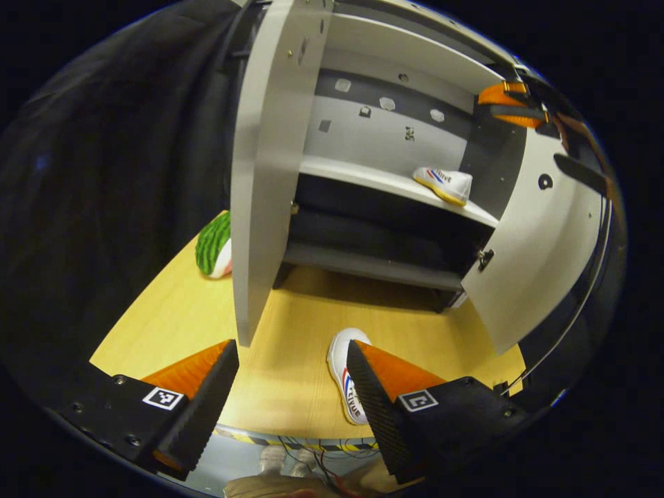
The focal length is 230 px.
**Question:** Tell me the distance from the viewpoint to the surface at column 151, row 340. Tell me briefly.
**Answer:** Roughly 0.288 m from the viewpoint.

**Question:** What's the length of the vector from the surface at column 151, row 340 to the surface at column 368, row 374? Tell me briefly.
**Answer:** 0.428 m or so.

**Question:** How far from the surface at column 418, row 288 is the surface at column 268, row 418? Tell me briefly.
**Answer:** Roughly 0.579 m.

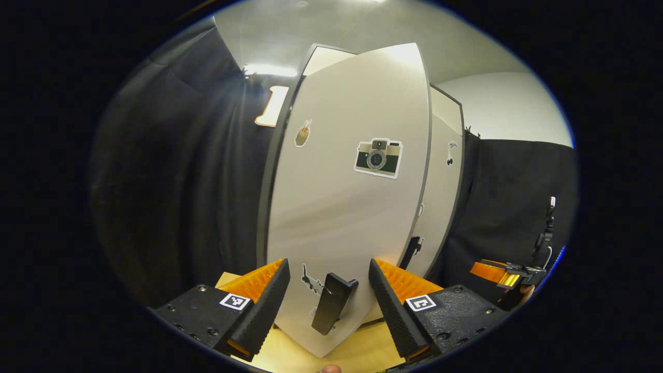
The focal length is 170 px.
**Question:** Tell me the distance from the viewpoint to the surface at column 373, row 108. Tell me briefly.
**Answer:** Roughly 0.149 m from the viewpoint.

**Question:** What's the length of the vector from the surface at column 391, row 266 to the surface at column 370, row 160? Tell me briefly.
**Answer:** 0.110 m or so.

**Question:** How far from the surface at column 389, row 212 is the surface at column 373, row 108? Tell me briefly.
**Answer:** Roughly 0.118 m.

